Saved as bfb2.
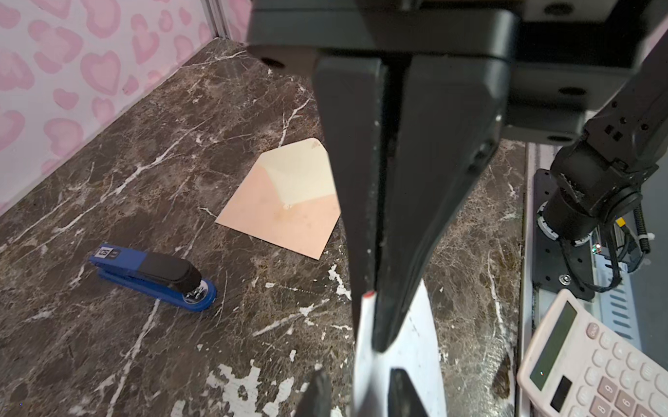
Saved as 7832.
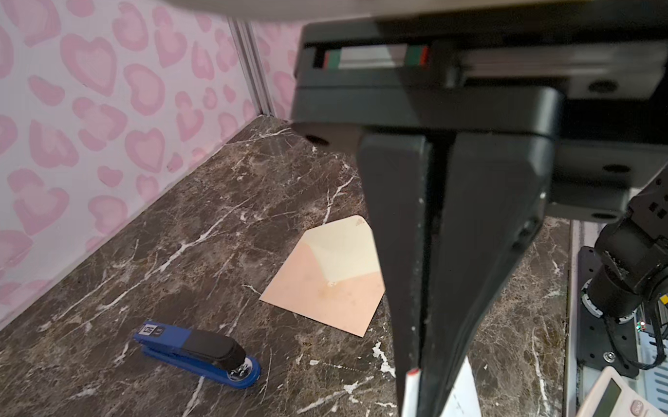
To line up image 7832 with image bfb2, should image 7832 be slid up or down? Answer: up
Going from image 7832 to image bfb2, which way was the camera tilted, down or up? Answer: down
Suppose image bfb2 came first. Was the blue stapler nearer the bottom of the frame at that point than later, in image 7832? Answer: no
